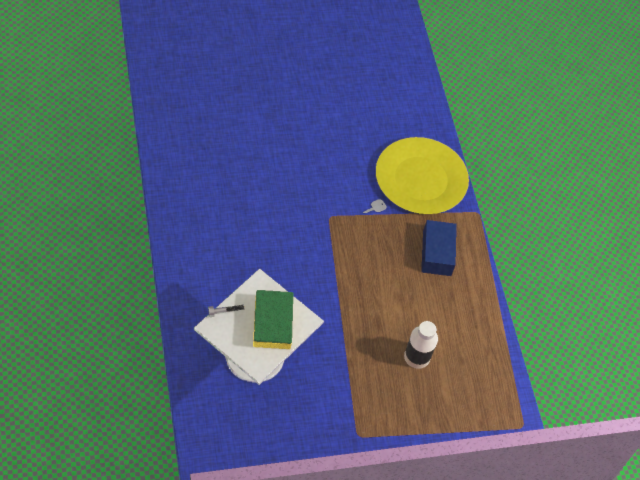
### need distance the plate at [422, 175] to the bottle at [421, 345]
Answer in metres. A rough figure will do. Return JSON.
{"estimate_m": 0.4}

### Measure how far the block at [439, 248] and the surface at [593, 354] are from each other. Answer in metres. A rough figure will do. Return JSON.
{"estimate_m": 1.1}

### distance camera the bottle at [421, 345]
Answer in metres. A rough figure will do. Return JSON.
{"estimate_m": 2.2}

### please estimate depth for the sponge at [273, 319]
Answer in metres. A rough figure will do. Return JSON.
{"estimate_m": 2.1}

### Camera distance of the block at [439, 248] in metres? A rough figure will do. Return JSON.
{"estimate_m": 2.3}

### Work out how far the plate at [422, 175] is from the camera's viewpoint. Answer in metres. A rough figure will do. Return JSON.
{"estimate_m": 2.5}

